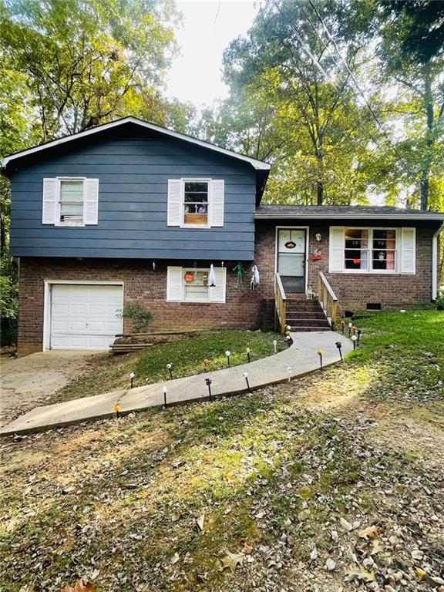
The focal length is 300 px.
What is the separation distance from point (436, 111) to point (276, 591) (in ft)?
71.5

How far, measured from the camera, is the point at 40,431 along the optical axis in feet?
12.3

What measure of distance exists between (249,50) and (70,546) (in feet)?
70.2

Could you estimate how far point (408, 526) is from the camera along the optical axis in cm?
194

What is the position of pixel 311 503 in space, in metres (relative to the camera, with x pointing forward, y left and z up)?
(2.17, -0.64, -1.49)

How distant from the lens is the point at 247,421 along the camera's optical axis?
3.41 meters

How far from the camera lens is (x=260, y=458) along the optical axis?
8.91ft

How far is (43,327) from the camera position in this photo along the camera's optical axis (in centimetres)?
935

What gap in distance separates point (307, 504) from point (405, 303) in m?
8.85

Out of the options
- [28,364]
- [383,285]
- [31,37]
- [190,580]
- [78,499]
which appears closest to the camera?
[190,580]

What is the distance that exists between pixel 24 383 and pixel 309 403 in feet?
18.4

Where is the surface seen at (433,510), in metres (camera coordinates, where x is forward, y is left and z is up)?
(2.05, -1.44, -1.46)

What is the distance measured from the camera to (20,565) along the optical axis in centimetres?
191

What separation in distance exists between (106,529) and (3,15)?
1624cm

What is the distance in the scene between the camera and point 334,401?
3758 mm

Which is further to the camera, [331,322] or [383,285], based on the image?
[383,285]

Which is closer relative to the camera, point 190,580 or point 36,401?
point 190,580

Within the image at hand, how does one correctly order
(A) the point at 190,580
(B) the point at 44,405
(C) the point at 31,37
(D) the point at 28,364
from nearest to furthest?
(A) the point at 190,580 < (B) the point at 44,405 < (D) the point at 28,364 < (C) the point at 31,37

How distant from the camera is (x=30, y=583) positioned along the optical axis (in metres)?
1.79

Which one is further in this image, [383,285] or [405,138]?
[405,138]

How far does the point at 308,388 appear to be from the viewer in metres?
4.26

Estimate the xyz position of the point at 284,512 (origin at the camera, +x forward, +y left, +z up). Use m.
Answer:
(2.11, -0.43, -1.51)

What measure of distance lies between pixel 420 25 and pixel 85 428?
295 inches
